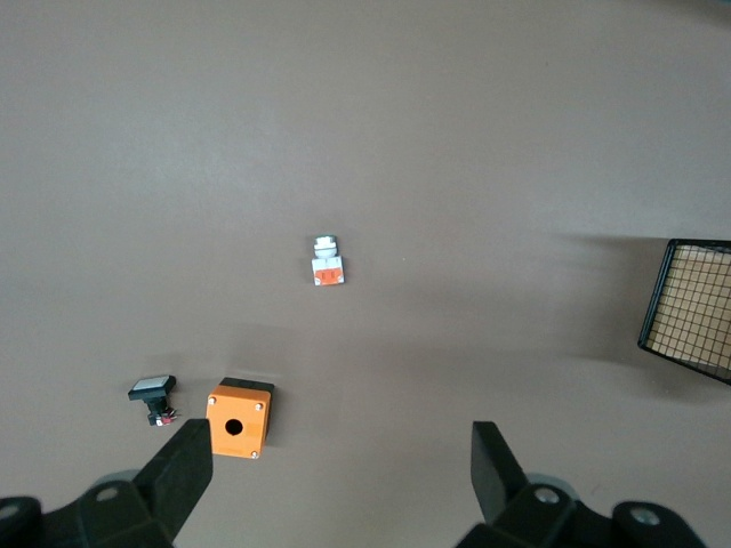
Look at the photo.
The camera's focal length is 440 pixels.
left or right to line up w/ the orange box at (x=240, y=404)?
A: right B: left
=> B
How far ahead of the fingertips is the orange box at (x=240, y=404), measured along the gripper's pointing direction?
A: 302.6 centimetres B: 75.0 centimetres C: 37.3 centimetres D: 150.7 centimetres
=> C
